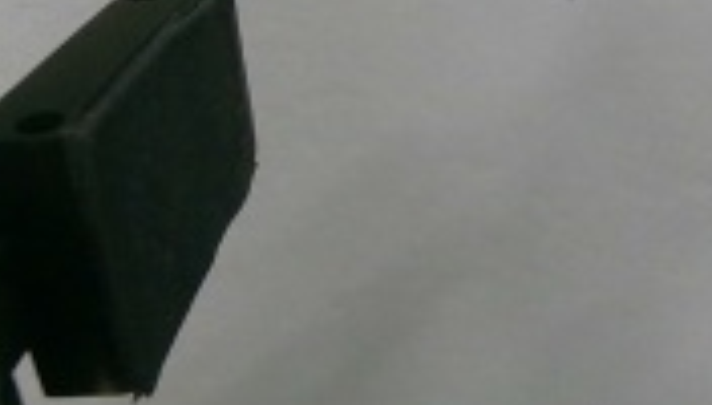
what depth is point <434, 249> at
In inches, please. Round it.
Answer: ~6 in
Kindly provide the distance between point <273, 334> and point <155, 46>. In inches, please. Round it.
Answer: ~3 in
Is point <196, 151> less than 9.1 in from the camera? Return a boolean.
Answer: true
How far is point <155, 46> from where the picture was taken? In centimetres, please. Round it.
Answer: ~9 cm
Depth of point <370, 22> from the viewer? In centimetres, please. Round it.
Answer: ~17 cm
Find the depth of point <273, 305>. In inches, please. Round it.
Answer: ~6 in
